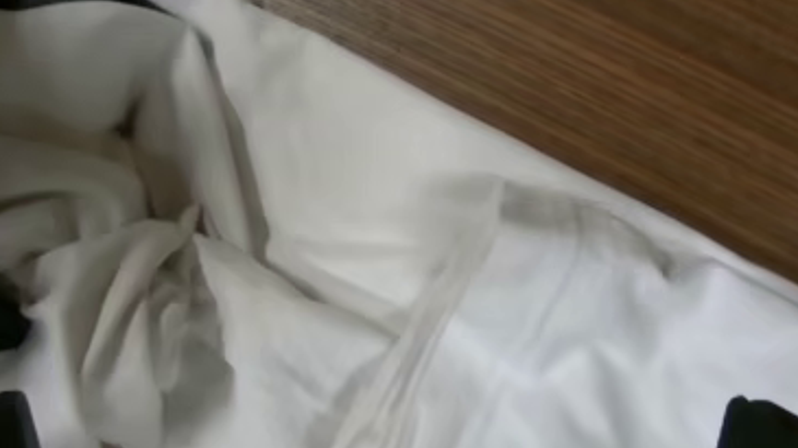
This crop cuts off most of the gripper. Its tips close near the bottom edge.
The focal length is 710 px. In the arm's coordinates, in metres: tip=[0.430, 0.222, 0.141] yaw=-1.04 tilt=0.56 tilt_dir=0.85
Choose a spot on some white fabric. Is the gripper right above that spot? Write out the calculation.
White fabric: at (423, 368)
Spot straight below the gripper: (477, 319)
Offset right in the picture: about -0.018 m
Offset up in the picture: about -0.017 m
Picture right, in the arm's axes = (cos(yaw), sin(yaw)) = (cos(-1.04), sin(-1.04)) = (0.506, -0.862)
Picture up, in the arm's axes = (-sin(yaw), cos(yaw)) = (0.862, 0.506)
Move = offset right * picture right + offset up * picture up = -0.018 * (0.506, -0.862) + (-0.017) * (0.862, 0.506) = (-0.024, 0.007) m
New position = tip + move = (0.430, 0.222) + (-0.024, 0.007) = (0.406, 0.229) m
Length of the move = sqrt((-0.024)^2 + 0.007^2) = 0.025 m
Lined up (within 0.02 m)? 0.025 >= 0.02, so no
